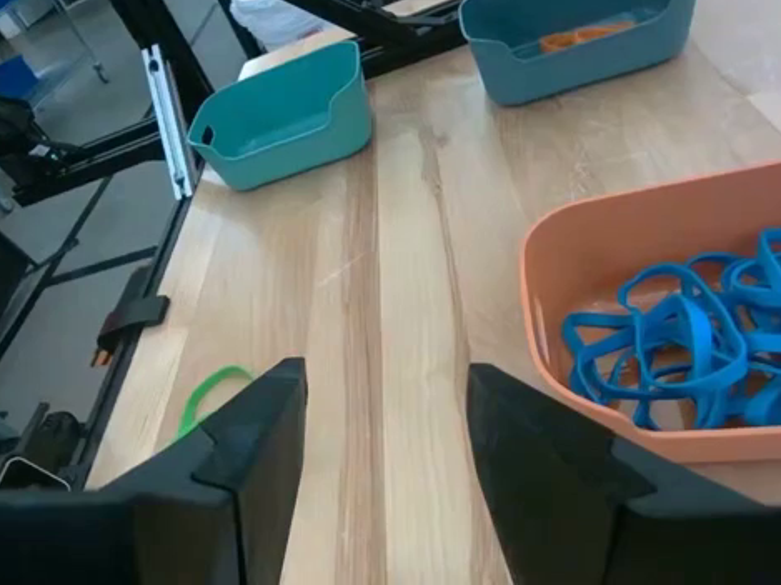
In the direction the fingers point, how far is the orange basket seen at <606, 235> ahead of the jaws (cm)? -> 13.5 cm
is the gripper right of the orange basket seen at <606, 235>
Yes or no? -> No
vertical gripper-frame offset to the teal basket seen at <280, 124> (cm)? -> 2.1 cm up
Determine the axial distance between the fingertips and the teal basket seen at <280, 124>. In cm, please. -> 44.0 cm
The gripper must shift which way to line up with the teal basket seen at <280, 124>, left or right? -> Left
